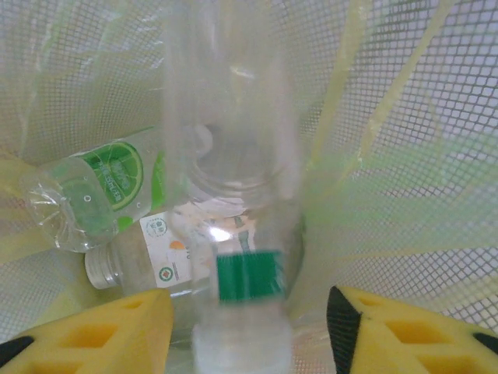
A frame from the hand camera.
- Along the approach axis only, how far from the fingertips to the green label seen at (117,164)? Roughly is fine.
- 5 inches
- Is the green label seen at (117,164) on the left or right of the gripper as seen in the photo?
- left
